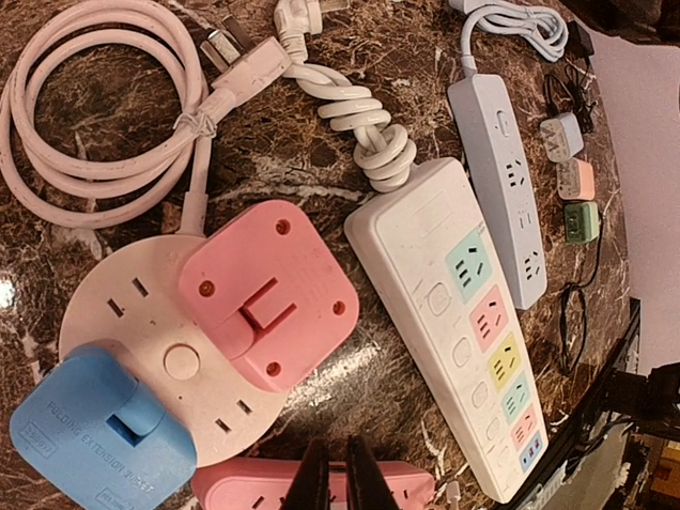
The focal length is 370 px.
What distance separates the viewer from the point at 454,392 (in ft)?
0.683

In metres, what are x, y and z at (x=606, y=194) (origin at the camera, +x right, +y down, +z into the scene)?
(0.370, -0.084, 0.411)

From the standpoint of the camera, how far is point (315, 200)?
19.0 centimetres

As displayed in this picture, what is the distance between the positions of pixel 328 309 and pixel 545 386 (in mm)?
313

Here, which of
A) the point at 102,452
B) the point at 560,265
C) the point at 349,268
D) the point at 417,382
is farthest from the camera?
the point at 560,265

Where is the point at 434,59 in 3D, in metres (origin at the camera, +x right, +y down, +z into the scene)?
(0.069, -0.141, 0.234)

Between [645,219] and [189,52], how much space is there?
0.680 metres

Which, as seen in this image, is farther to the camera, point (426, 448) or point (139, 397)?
point (426, 448)

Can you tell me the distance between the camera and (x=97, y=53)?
0.129 metres

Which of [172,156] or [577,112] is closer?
[172,156]

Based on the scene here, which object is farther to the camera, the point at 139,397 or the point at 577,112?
the point at 577,112

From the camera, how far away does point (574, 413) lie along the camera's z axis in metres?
0.385

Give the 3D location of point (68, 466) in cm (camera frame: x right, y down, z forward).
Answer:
(-9.8, 7.7, 9.2)

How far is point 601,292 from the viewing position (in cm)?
40.4

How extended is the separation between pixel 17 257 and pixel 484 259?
0.250 m

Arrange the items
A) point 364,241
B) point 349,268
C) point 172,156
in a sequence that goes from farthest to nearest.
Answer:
point 349,268
point 364,241
point 172,156

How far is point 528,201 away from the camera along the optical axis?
0.808ft

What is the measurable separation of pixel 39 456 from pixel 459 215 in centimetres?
23.1

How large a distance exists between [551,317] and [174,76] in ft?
1.212

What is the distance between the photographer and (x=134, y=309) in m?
0.121

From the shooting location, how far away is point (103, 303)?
11.5 cm

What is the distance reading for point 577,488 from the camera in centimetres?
44.1

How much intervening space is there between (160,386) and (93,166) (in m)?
0.092
